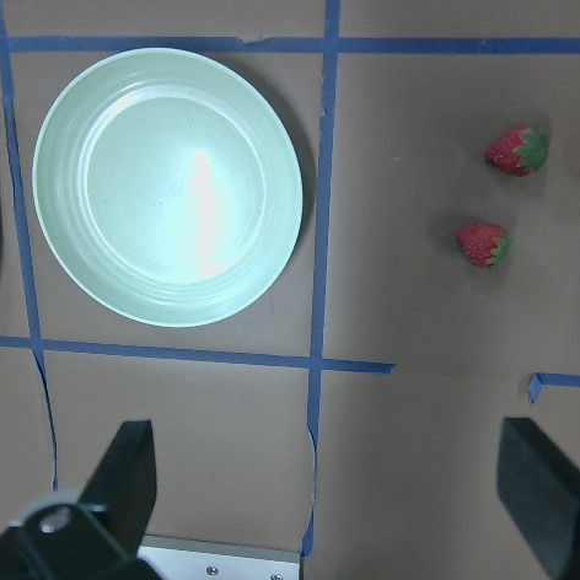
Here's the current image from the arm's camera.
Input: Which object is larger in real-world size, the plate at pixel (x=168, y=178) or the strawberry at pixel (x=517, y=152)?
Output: plate
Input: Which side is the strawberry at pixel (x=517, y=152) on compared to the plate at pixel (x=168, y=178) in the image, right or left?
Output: right
